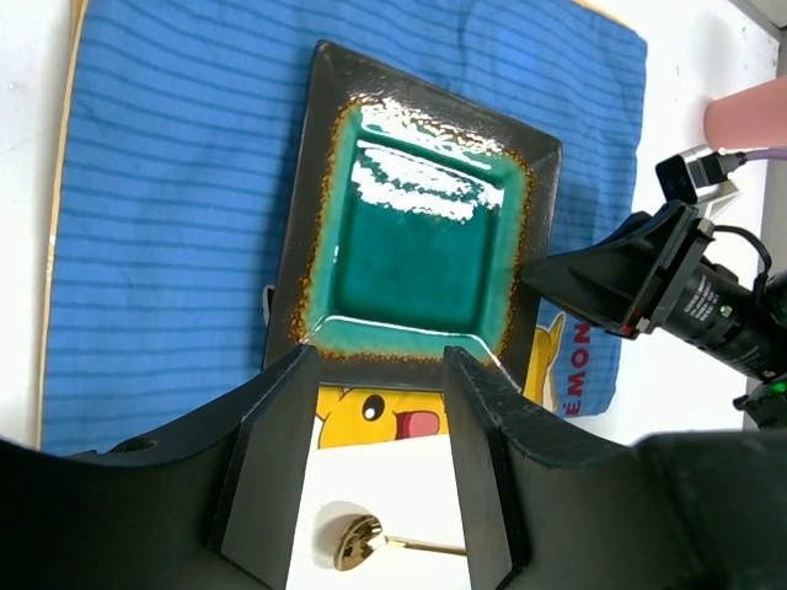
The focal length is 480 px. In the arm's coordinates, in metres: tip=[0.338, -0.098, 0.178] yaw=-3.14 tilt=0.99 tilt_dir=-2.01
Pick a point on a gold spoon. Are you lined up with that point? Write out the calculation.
Gold spoon: at (362, 540)
Spot straight below the gripper: (238, 322)
Offset right in the image ≈ 0.082 m
Offset up in the image ≈ -0.157 m
Image right, in the arm's axes = (cos(yaw), sin(yaw)) = (cos(-3.14), sin(-3.14)) = (-1.000, -0.002)
Image up, in the arm's axes = (-sin(yaw), cos(yaw)) = (0.002, -1.000)
Move = offset right × image right + offset up × image up = 0.082 × (-1.000, -0.002) + (-0.157) × (0.002, -1.000) = (-0.082, 0.157) m
Goal = tip + move = (0.338, -0.098) + (-0.082, 0.157) = (0.256, 0.059) m
Distance to move = √((-0.082)² + 0.157²) = 0.177 m
Lined up (within 0.02 m)? 0.177 ≥ 0.02, so no
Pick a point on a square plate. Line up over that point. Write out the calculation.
Square plate: at (424, 193)
Spot straight below the gripper: (238, 322)
Offset right in the image ≈ 0.128 m
Offset up in the image ≈ 0.087 m
Image right, in the arm's axes = (cos(yaw), sin(yaw)) = (cos(-3.14), sin(-3.14)) = (-1.000, -0.002)
Image up, in the arm's axes = (-sin(yaw), cos(yaw)) = (0.002, -1.000)
Move = offset right × image right + offset up × image up = 0.128 × (-1.000, -0.002) + 0.087 × (0.002, -1.000) = (-0.128, -0.087) m
Goal = tip + move = (0.338, -0.098) + (-0.128, -0.087) = (0.210, -0.185) m
Distance to move = √((-0.128)² + (-0.087)²) = 0.155 m
Lined up before the move (within 0.02 m)? 0.155 ≥ 0.02, so no
